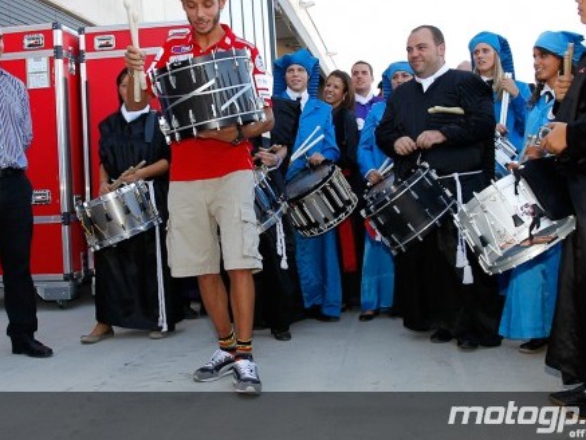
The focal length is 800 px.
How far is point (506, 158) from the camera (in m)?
5.340
